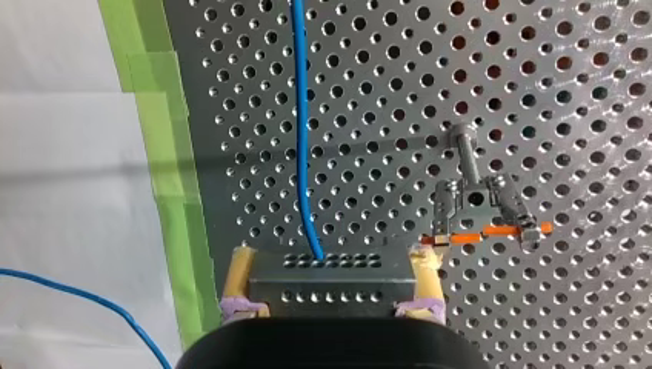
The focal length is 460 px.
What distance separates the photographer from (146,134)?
1.172 ft

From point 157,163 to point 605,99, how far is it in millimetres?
314

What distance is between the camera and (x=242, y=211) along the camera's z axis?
36.0 centimetres

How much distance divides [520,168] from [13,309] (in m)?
0.492

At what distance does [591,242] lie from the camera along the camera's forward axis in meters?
0.315

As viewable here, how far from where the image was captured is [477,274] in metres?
0.336

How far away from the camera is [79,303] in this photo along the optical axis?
43.9cm

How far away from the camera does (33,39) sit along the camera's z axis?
0.354 metres

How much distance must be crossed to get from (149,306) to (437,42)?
1.067ft

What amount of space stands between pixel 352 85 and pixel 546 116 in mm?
126

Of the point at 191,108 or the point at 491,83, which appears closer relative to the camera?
the point at 491,83

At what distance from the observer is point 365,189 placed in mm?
337

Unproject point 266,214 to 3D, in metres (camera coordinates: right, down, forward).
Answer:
(-0.047, 0.013, 0.357)

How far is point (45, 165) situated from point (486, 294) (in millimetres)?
372

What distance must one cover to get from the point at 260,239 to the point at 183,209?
0.220ft

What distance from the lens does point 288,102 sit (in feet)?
1.061

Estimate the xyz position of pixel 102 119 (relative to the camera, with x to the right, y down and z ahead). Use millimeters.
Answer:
(-176, -61, 363)

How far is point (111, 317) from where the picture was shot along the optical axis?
0.433m

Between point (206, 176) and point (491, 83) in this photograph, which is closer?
point (491, 83)

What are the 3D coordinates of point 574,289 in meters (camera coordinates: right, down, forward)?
(0.172, 0.065, 0.325)

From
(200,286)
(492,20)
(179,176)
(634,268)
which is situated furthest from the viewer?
(200,286)

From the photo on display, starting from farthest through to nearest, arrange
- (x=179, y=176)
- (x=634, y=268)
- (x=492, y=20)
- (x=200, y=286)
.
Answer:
(x=200, y=286), (x=179, y=176), (x=634, y=268), (x=492, y=20)

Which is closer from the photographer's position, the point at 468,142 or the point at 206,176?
the point at 468,142
